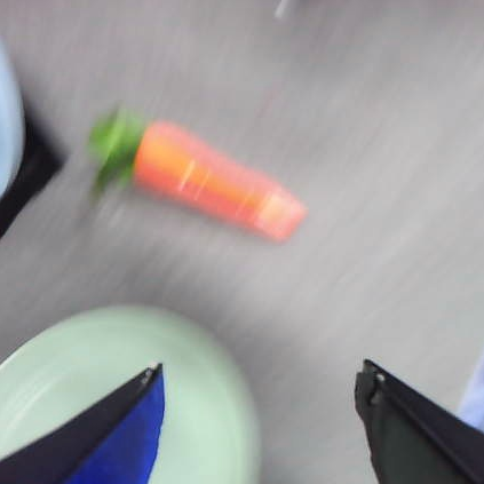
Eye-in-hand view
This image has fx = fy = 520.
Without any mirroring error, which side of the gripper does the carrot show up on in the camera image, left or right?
Left
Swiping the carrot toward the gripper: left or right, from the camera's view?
Right
